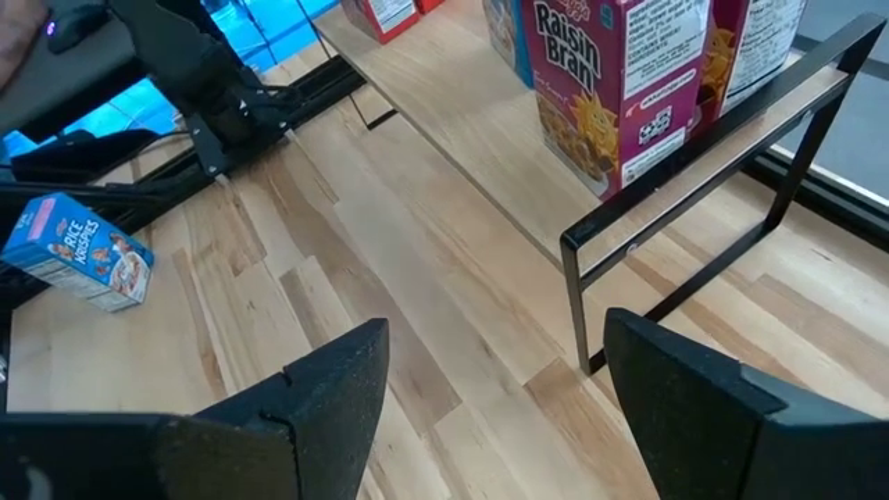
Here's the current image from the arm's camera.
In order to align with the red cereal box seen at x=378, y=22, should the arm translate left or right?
left
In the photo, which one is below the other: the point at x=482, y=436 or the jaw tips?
the point at x=482, y=436
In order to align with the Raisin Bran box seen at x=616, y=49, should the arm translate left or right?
right
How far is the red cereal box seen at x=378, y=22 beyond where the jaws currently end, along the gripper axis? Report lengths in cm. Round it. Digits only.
34
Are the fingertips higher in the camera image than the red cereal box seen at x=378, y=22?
no
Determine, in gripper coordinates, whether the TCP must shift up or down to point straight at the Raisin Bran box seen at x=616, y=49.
up
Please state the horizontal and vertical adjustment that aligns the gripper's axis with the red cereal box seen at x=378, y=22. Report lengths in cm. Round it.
8 to the left and 10 up
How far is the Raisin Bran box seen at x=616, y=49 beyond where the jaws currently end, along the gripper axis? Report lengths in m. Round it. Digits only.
0.08
